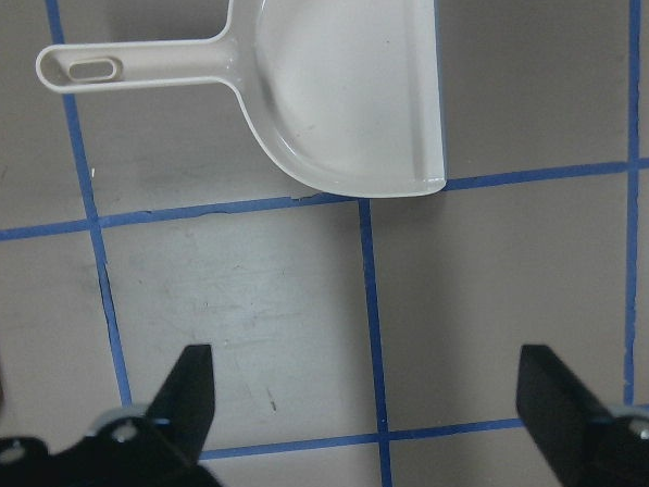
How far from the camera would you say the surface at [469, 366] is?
It's roughly 18.3 inches from the lens.
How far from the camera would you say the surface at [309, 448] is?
It's roughly 18.5 inches from the lens.
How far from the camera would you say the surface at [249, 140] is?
It's roughly 17.4 inches from the lens.
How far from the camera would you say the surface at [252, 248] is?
It's roughly 17.8 inches from the lens.
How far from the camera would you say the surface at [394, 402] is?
It's roughly 18.4 inches from the lens.
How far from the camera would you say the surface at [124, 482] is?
It's roughly 3.3 inches from the lens.
